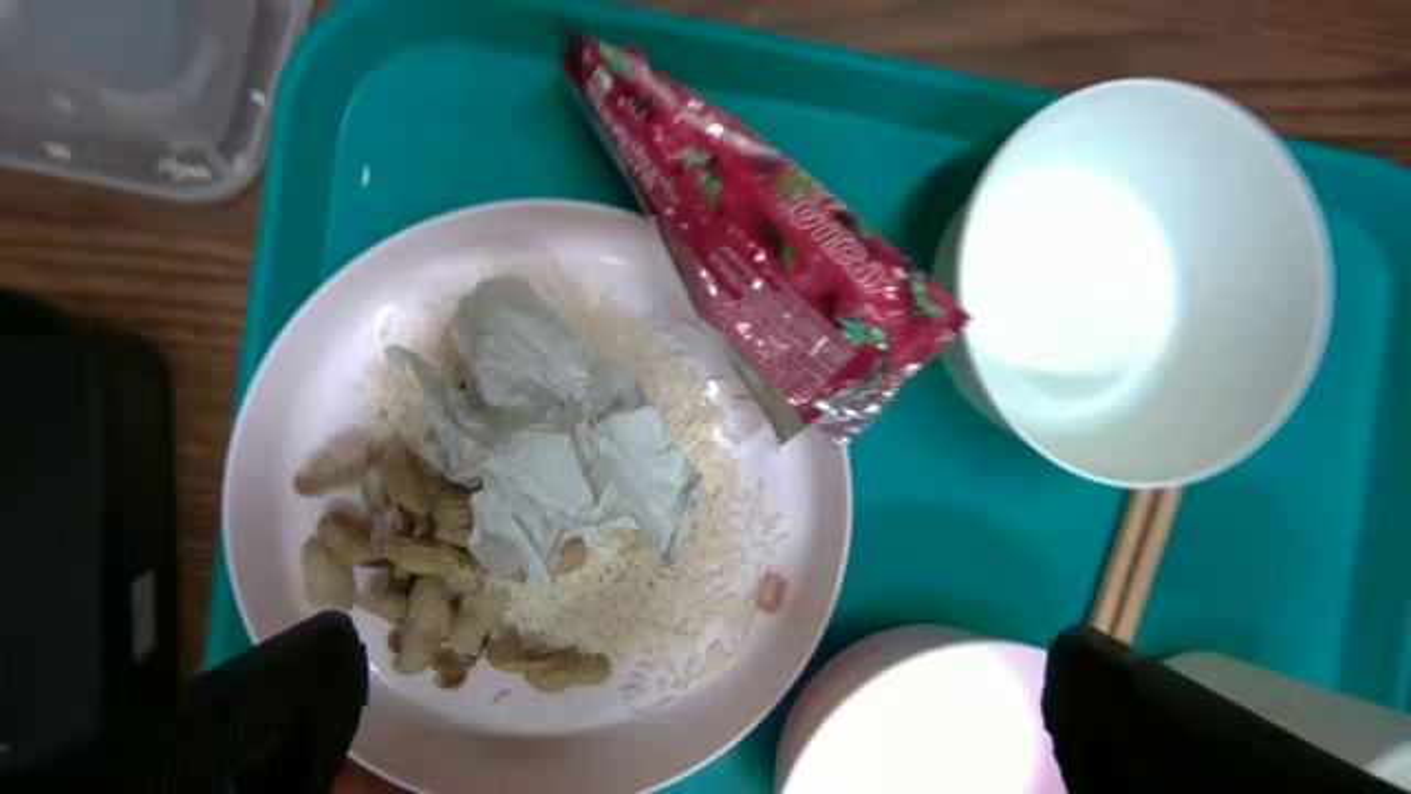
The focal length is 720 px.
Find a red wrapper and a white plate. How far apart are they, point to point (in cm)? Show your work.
Red wrapper: at (834, 318), depth ≈ 19.2 cm
White plate: at (444, 739), depth ≈ 22.5 cm
Offset across the image ≈ 17.4 cm
Depth offset = 22.5 - 19.2 = 3.3 cm
Total distance = √(offset across the image² + depth offset²) = √(17.4² + 3.3²) = 17.7 cm
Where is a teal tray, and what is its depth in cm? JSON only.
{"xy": [424, 100], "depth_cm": 22.7}
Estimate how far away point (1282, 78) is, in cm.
26.5
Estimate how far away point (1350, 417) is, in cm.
26.9
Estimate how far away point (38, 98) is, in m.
0.212
